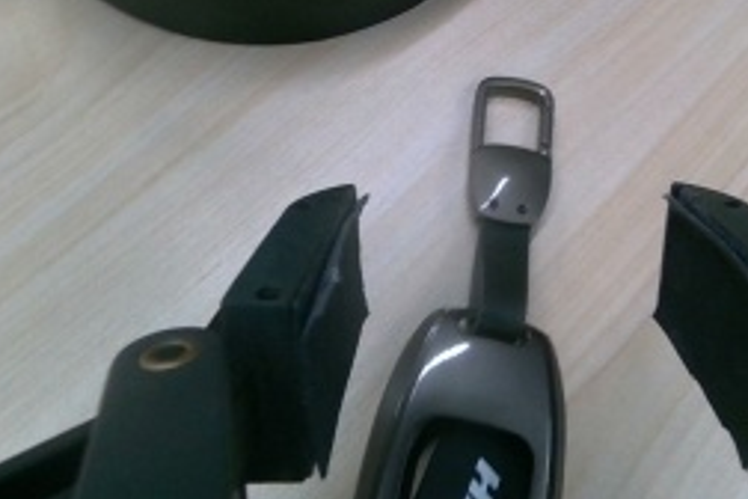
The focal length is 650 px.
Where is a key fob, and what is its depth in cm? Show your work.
Location: (458, 491)
Edges: (374, 426), (563, 440)
Apparent size = √((563 - 374)² + (440 - 426)²) = 190 px
Real size ≈ 3.9 cm
Distance from the camera = focal length · real size / apparent size = 650 · 3.9 / 190 = 13.3 cm
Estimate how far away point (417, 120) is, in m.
0.171
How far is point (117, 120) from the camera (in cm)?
16.1
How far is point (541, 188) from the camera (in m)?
0.158
